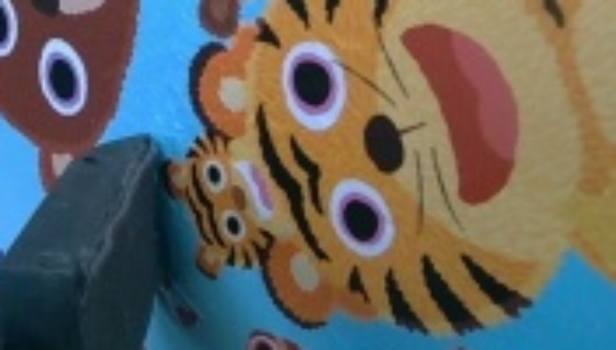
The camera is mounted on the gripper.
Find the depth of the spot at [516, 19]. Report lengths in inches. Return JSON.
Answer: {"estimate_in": 2.6}
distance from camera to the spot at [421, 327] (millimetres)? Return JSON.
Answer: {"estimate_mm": 79}
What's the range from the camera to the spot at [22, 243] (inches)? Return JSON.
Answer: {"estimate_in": 2.9}
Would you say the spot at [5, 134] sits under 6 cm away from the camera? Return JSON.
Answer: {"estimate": false}
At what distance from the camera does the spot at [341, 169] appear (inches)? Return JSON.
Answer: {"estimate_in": 3.2}
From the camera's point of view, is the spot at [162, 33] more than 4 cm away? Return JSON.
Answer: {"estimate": true}
